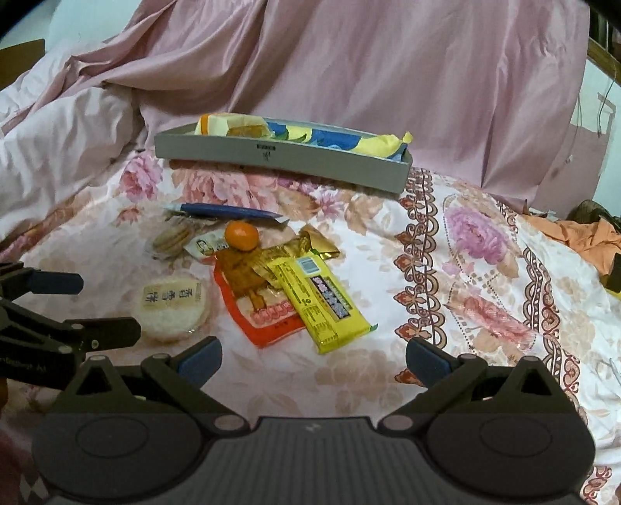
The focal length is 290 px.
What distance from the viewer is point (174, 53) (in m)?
0.358

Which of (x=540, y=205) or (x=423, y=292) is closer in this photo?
(x=423, y=292)

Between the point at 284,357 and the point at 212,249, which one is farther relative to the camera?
the point at 212,249

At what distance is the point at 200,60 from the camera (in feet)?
1.284

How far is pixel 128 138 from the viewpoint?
0.436 metres

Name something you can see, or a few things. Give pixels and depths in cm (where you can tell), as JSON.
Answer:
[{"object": "yellow bar", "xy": [322, 303], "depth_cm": 24.8}, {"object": "red packet", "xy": [264, 311], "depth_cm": 25.0}, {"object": "round rice cracker pack", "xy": [173, 305], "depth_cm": 22.0}, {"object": "blue sachet", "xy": [225, 212], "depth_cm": 32.6}, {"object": "grey tray", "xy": [280, 155], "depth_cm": 30.9}, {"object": "clear biscuit pack", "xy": [171, 237]}]

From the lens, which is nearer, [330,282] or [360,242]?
[330,282]

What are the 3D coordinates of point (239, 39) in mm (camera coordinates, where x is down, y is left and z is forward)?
(-444, 144, 411)

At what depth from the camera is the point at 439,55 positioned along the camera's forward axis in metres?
0.430

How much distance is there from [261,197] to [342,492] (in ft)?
1.149

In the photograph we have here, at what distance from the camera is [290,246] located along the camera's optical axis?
30.4 centimetres

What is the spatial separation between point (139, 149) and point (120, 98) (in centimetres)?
12.6

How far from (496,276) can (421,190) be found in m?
0.146

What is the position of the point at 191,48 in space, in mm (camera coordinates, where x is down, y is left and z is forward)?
(-396, 219, 367)

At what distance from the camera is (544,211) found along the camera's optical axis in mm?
629

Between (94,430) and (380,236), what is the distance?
0.332m

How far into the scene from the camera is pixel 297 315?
250 mm

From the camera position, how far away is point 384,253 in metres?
0.327
